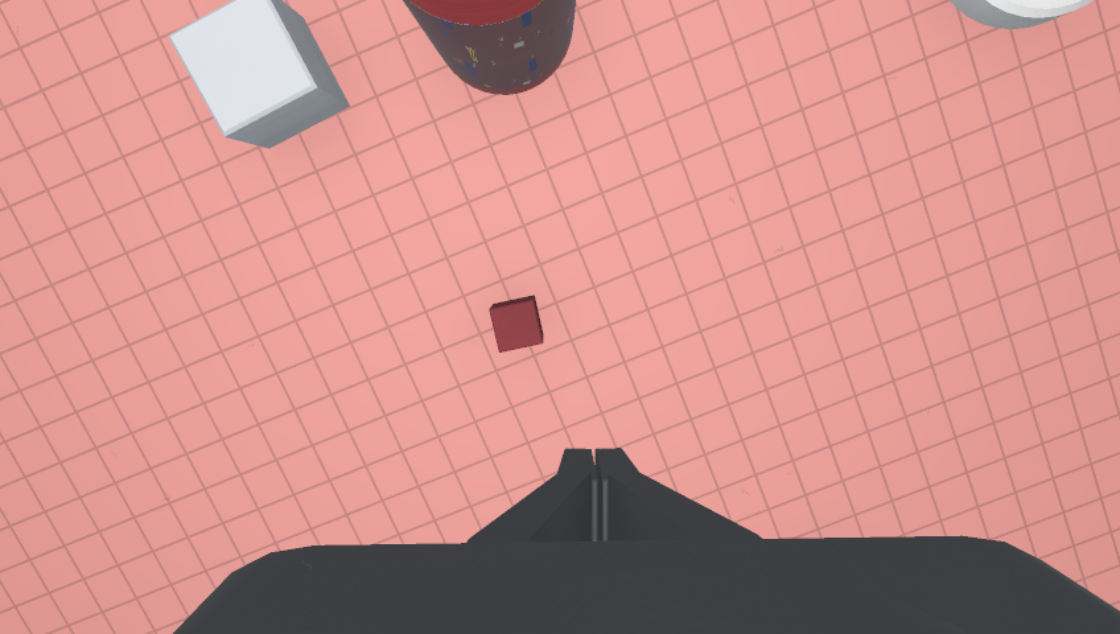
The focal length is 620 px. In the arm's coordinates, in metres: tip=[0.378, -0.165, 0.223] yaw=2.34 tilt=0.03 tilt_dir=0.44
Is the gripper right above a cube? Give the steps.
Cube: at (517, 324)
Spot straight below the gripper: (571, 343)
Gap right in the picture: about -0.027 m
Gap up in the picture: about 0.014 m
Picture right, in the arm's axes = (cos(yaw), sin(yaw)) = (cos(2.34), sin(2.34)) = (-0.696, 0.718)
Picture up, in the arm's axes = (-sin(yaw), cos(yaw)) = (-0.718, -0.696)
Move = gap right * picture right + gap up * picture up = -0.027 * (-0.696, 0.718) + 0.014 * (-0.718, -0.696) = (0.009, -0.029) m
Target = tip + move = (0.378, -0.165) + (0.009, -0.029) = (0.387, -0.194) m
Length of the move = sqrt(0.009^2 + (-0.029)^2) = 0.030 m
Lined up (within 0.02 m)? 0.030 >= 0.02, so no
